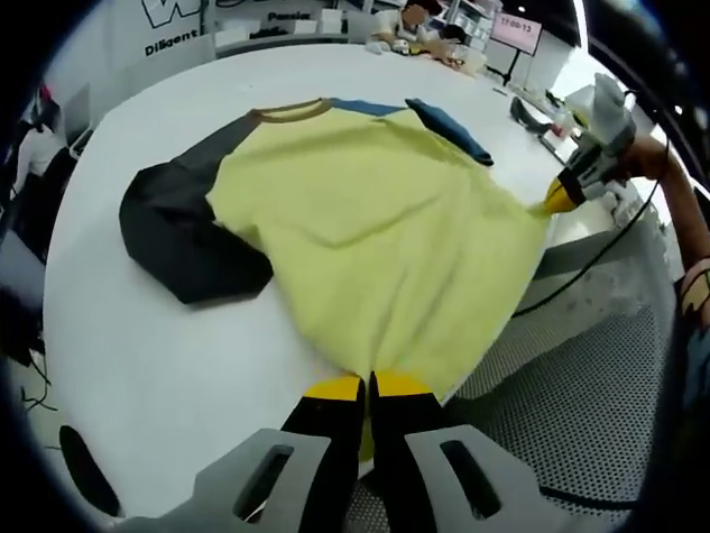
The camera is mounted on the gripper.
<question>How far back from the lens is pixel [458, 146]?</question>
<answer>0.301 m</answer>
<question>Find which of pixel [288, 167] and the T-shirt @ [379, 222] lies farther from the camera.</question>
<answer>pixel [288, 167]</answer>
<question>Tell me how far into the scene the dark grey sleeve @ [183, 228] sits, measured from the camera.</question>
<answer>0.169 m</answer>
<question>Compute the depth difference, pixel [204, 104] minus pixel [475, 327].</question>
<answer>0.146 m</answer>
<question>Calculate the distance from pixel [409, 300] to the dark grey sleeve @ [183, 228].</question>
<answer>0.198 m</answer>
